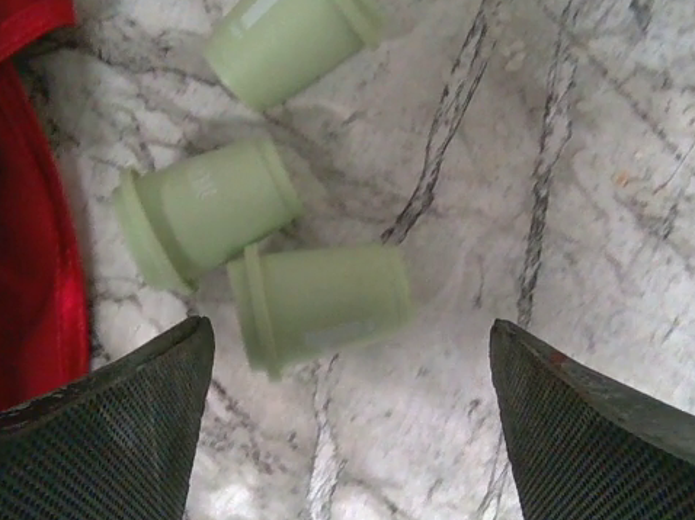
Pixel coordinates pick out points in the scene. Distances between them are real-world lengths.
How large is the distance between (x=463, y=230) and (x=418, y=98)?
1.60 inches

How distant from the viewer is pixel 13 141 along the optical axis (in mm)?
155

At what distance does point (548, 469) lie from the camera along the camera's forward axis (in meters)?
0.102

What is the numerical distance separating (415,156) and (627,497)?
113 mm

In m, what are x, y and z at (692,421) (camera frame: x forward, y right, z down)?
(0.082, 0.051, 0.024)

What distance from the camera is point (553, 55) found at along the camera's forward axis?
6.41 inches

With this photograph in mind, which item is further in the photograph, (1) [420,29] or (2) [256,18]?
(1) [420,29]

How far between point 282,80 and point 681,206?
117mm

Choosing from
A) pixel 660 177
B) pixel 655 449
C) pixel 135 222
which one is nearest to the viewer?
pixel 655 449

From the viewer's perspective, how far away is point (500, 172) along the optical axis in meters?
0.164

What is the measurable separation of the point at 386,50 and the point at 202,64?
2.16 inches

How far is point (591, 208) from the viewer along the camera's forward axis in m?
0.162

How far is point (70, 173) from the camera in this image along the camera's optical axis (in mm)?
173

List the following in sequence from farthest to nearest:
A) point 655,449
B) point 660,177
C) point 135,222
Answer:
point 660,177
point 135,222
point 655,449

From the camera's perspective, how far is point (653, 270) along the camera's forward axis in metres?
0.160

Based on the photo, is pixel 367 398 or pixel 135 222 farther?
pixel 367 398

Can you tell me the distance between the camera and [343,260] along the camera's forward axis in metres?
0.147

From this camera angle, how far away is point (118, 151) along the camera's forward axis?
172 millimetres

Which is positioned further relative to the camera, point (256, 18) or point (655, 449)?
point (256, 18)

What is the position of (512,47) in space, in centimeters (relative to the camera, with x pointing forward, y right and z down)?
(16.4, 4.8, -6.2)

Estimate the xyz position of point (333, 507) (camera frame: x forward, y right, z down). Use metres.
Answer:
(0.166, -0.004, 0.073)

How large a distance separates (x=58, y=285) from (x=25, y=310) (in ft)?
0.035

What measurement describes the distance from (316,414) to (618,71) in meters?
0.132
